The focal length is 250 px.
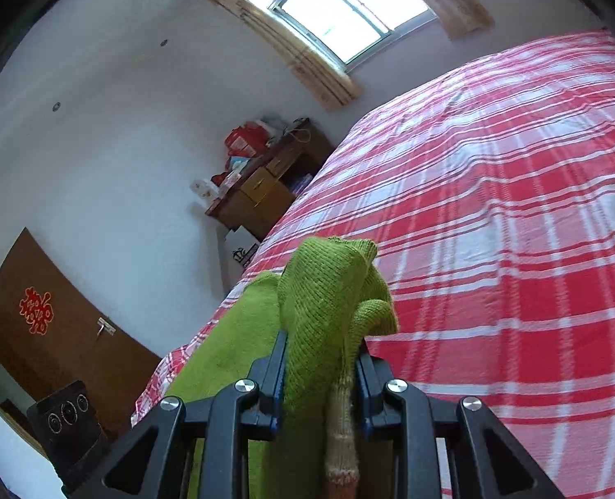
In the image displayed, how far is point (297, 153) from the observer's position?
1.998 meters

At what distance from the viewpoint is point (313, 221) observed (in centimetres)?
49.3

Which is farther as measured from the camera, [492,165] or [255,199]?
[255,199]

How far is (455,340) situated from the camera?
14.0 cm

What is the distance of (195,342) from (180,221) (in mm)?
1547

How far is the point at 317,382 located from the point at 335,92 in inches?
84.65

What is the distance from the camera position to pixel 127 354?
1.360 m

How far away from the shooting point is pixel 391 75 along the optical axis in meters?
1.510

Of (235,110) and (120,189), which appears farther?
(235,110)

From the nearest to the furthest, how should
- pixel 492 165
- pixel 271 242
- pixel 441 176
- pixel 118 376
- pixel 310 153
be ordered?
pixel 492 165
pixel 441 176
pixel 271 242
pixel 118 376
pixel 310 153

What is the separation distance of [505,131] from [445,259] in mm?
239

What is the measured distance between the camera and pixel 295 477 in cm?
6.4

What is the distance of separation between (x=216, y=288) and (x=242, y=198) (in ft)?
2.475

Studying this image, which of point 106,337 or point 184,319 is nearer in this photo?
point 106,337

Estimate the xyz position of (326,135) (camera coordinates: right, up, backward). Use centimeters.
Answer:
(16.5, 107.8, -220.4)

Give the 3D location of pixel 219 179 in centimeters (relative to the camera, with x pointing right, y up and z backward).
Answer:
(-73.6, 59.7, -197.5)

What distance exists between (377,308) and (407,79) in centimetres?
202.6

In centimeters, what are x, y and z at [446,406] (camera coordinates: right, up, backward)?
(4.6, -5.1, -6.2)

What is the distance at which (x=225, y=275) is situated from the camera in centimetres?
198.5

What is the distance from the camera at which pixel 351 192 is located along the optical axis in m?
0.470

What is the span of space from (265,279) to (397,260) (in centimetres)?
13.7

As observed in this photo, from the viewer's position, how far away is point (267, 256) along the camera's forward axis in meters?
0.551

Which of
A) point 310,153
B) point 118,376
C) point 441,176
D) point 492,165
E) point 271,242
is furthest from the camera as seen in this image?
point 310,153
